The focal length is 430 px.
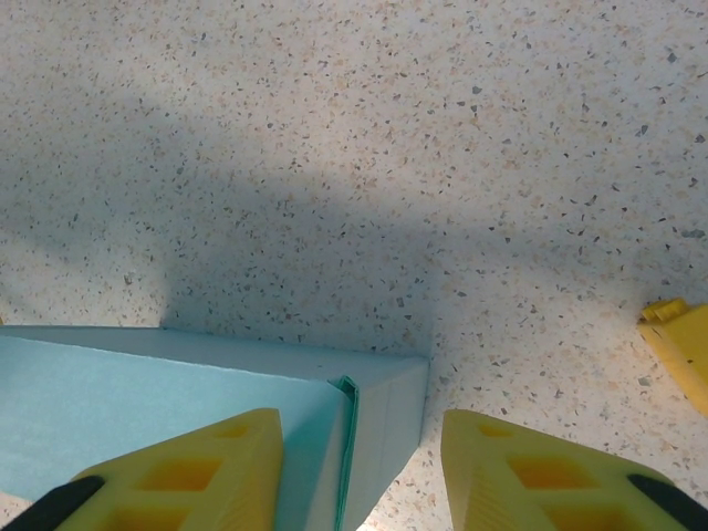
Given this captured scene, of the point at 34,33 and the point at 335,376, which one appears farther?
the point at 34,33

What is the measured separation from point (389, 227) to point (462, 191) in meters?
0.038

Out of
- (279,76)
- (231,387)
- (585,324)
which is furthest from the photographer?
(279,76)

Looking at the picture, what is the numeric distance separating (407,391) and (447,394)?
0.043 m

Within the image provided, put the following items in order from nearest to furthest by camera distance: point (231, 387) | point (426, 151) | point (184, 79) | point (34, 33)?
point (231, 387) → point (426, 151) → point (184, 79) → point (34, 33)

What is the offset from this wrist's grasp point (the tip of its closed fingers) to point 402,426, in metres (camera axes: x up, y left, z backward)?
(-0.022, -0.015, -0.062)

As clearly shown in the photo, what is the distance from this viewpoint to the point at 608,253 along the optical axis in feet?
0.581

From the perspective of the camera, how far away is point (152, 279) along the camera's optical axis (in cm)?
25.4

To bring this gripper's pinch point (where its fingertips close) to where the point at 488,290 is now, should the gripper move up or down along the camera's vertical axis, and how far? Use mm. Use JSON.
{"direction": "up", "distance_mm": 26}

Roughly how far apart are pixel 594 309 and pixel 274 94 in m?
0.193

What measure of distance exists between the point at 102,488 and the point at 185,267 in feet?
0.649

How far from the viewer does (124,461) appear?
6.8cm

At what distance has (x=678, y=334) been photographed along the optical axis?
14.0cm

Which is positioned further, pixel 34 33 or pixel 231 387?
pixel 34 33

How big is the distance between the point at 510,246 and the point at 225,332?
151mm

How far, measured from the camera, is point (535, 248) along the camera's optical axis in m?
0.187

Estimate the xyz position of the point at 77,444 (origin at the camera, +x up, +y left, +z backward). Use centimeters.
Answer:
(-4.6, 7.3, -11.2)

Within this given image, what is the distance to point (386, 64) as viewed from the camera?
219 mm

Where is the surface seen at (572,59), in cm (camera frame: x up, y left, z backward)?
(9.4, -9.6, -19.0)

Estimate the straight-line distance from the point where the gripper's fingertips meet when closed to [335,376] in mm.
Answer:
22

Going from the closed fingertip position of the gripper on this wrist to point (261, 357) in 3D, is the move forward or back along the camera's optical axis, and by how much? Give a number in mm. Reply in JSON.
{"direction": "forward", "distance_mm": 53}

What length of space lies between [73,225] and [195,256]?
10.2 centimetres

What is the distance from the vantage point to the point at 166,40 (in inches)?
10.66

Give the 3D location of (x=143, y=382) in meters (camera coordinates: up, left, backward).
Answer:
(-0.030, 0.057, -0.116)

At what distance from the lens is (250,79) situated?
24.6 cm

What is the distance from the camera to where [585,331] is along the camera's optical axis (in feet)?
0.580

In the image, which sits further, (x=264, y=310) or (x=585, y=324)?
(x=264, y=310)
